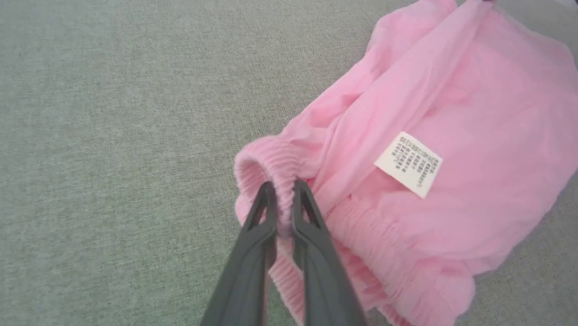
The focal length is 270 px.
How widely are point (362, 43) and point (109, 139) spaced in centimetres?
18.6

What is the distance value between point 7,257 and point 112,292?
49 mm

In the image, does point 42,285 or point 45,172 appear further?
point 45,172

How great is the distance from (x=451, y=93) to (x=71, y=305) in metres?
0.241

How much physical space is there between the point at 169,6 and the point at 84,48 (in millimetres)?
71

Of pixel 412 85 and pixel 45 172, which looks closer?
pixel 45 172

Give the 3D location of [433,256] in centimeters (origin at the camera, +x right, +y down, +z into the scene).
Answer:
(6.6, 4.2, 12.1)

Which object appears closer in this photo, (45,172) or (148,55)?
(45,172)

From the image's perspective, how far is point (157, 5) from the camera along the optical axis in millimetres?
204

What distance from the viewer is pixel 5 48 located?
0.164 meters

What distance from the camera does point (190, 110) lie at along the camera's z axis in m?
0.154

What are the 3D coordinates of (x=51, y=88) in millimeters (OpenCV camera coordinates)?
(-140, -43, 151)

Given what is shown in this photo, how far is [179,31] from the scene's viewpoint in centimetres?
18.9

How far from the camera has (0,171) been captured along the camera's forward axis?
125mm

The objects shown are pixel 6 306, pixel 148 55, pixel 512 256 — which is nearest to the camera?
pixel 6 306

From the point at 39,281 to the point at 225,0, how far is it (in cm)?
22.2

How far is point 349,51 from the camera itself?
0.653 feet

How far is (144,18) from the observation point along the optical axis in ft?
0.631

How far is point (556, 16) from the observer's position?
0.322 metres

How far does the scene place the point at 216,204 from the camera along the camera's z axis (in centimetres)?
13.0

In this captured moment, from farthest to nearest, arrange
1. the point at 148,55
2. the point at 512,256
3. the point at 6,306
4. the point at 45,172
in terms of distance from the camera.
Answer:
the point at 148,55
the point at 512,256
the point at 45,172
the point at 6,306

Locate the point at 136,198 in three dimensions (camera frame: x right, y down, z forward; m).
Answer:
(-0.072, 0.017, 0.126)
